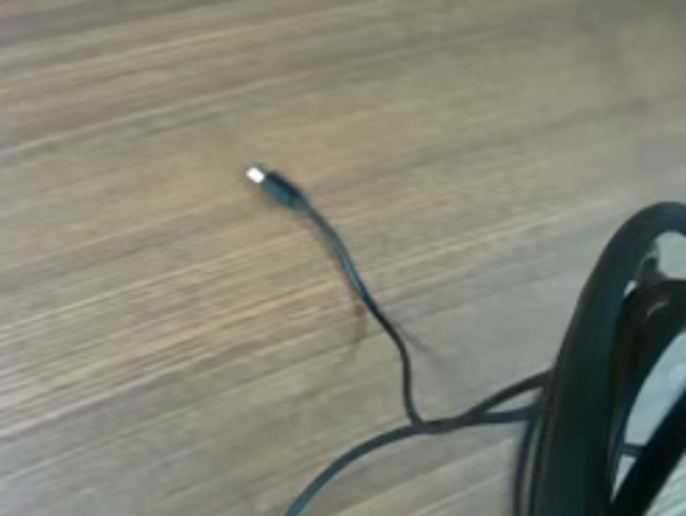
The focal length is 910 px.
Q: Depth to point <578, 186>, please. Measure in cm.
A: 45.0 cm
Q: Depth to point <382, 489>, please. Measure in cm.
A: 38.9 cm
Q: Depth to point <130, 189>, please. Measure in cm.
A: 41.0 cm
Q: Depth to point <295, 32>, please. Measure in cm.
A: 44.6 cm
Q: Depth to point <418, 183>, please. Measure in cm.
A: 43.4 cm
Q: Depth to point <292, 248>, please. Measure in cm.
A: 41.4 cm
Q: Give me the depth of point <15, 141>. Measure in cm.
A: 40.9 cm
Q: dist point <578, 186> to point <418, 183> in cm?
A: 8.3 cm
